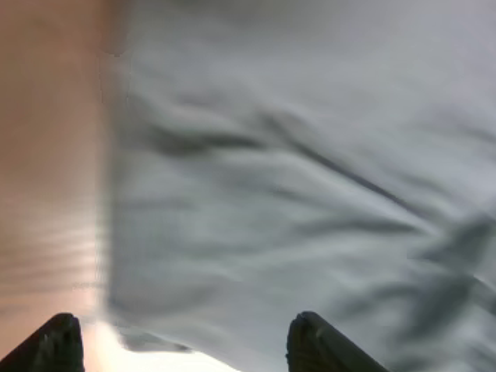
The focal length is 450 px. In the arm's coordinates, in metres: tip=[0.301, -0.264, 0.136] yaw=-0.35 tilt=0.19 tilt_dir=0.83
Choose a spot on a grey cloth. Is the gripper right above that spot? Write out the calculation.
Grey cloth: at (371, 152)
Going straight down, the gripper lands at: (164, 163)
Error right in the picture: about 0.110 m
Error up in the picture: about 0.006 m
Picture right, in the arm's axes = (cos(yaw), sin(yaw)) = (cos(-0.35), sin(-0.35)) = (0.939, -0.343)
Picture up, in the arm's axes = (-sin(yaw), cos(yaw)) = (0.343, 0.939)
Move = error right * picture right + error up * picture up = 0.110 * (0.939, -0.343) + 0.006 * (0.343, 0.939) = (0.105, -0.032) m
Target = tip + move = (0.301, -0.264) + (0.105, -0.032) = (0.406, -0.296) m
Distance to move = sqrt(0.105^2 + (-0.032)^2) = 0.110 m
Lined up (within 0.02 m)? 0.110 >= 0.02, so no
